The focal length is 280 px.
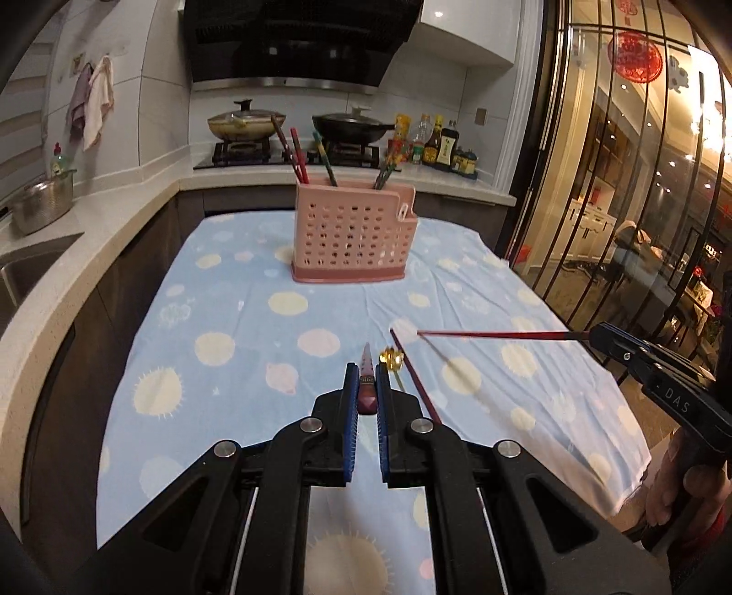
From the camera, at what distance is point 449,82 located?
3.915 ft

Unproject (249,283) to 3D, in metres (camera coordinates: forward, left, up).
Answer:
(0.386, 0.171, 0.020)

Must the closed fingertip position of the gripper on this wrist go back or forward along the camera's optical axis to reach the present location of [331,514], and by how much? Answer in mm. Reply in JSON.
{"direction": "forward", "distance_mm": 38}

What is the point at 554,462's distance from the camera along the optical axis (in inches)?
8.42

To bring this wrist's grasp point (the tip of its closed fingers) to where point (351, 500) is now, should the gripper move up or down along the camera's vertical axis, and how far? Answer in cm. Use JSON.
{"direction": "down", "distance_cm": 12.5}

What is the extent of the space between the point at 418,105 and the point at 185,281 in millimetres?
1458

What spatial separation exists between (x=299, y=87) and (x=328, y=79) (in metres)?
0.15

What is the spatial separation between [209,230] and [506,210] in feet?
3.82

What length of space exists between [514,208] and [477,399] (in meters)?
1.13

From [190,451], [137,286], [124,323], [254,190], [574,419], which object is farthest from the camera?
[254,190]

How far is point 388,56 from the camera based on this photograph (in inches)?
35.82

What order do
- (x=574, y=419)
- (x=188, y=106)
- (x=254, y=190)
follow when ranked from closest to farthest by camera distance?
(x=574, y=419) < (x=254, y=190) < (x=188, y=106)

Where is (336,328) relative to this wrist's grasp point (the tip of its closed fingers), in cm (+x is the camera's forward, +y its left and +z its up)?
(21.2, 3.6, -0.4)

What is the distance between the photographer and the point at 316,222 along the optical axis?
1.192ft

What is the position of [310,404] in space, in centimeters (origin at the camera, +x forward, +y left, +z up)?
(25.1, 5.3, -10.2)

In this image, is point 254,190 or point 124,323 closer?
point 124,323

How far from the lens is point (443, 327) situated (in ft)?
1.24

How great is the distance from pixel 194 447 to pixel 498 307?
46.8 centimetres

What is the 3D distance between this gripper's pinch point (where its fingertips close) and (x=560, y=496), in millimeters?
102

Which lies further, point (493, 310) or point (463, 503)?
point (493, 310)

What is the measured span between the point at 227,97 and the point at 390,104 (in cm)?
81.7

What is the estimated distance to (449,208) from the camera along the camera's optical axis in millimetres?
1032

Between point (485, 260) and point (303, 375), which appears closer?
point (303, 375)

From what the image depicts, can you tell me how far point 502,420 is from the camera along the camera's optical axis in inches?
10.27

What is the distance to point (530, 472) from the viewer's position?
47 mm

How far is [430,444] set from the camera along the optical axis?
0.07m

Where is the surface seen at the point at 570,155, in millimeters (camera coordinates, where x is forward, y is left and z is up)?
(1660, -1695, 1173)
